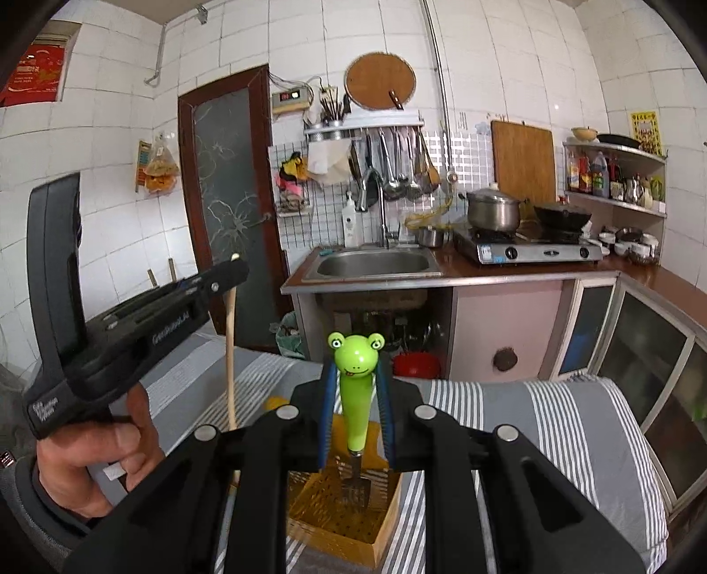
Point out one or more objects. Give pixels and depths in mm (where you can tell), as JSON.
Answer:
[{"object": "open basket", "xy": [336, 517]}, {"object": "green frog fork", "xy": [356, 398], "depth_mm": 119}, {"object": "dark door", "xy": [230, 186], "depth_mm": 1395}, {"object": "gas stove", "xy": [530, 252], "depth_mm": 903}, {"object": "sink", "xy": [374, 265], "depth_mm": 1123}]

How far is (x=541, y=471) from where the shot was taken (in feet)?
0.149

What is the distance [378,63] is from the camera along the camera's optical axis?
105.1 centimetres

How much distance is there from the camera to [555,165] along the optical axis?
3.833 feet

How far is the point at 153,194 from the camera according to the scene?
4.449 feet

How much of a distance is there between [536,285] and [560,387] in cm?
71.3

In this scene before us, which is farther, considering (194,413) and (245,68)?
(245,68)

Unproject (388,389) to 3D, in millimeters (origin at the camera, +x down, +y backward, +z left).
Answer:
(36, -95, -13)

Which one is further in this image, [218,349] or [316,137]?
[316,137]

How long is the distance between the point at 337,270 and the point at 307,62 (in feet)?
3.849

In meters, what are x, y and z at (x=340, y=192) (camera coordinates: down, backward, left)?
(-0.516, -1.365, 0.073)

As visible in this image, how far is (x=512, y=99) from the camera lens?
1063 mm

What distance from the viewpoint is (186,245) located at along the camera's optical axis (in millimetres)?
1539

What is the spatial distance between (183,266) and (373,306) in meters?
1.370

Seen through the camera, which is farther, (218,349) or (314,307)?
(314,307)

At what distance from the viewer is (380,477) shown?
200 millimetres

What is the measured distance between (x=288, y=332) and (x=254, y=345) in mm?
529

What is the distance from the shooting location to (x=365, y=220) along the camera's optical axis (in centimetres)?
136.7
